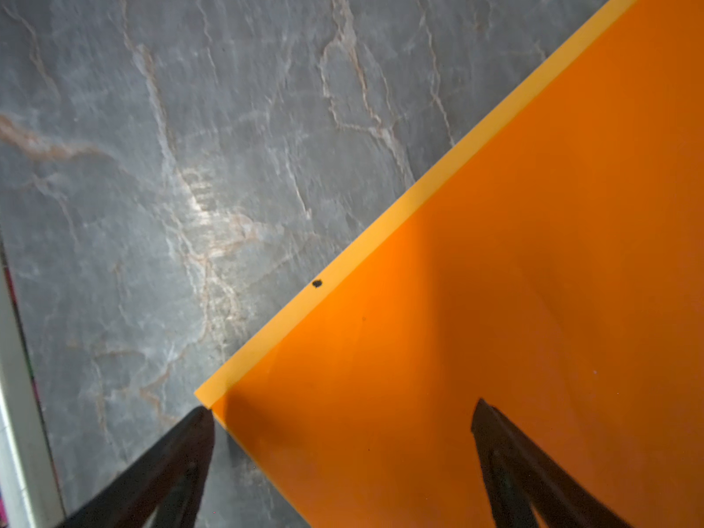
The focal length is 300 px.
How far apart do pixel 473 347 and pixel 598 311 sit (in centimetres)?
4.9

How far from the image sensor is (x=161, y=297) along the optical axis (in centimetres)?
10.3

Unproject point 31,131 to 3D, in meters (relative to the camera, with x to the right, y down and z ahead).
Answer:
(-0.110, -0.043, 0.097)

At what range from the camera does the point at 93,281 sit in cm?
10.1

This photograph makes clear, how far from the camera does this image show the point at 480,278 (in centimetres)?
11.1

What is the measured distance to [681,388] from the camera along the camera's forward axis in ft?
0.39

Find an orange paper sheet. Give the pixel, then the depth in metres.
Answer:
[557,274], 0.113 metres

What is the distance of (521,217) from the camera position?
111 mm

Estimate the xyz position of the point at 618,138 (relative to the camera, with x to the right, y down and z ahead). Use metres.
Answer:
(0.099, -0.044, 0.112)

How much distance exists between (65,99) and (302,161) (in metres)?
0.08

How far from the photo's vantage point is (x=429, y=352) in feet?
0.36

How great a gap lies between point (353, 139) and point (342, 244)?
3.6 cm

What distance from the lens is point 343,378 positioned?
109 millimetres

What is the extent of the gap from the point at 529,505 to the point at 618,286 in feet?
0.27

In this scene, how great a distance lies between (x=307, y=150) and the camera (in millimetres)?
104
